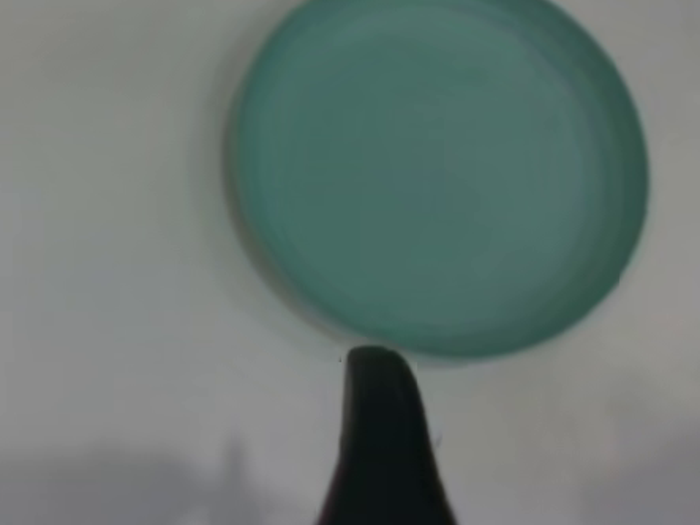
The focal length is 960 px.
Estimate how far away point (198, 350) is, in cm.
45.0
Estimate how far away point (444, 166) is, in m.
0.482
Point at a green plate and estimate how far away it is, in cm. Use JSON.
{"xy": [438, 160], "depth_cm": 48.3}
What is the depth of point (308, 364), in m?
0.451
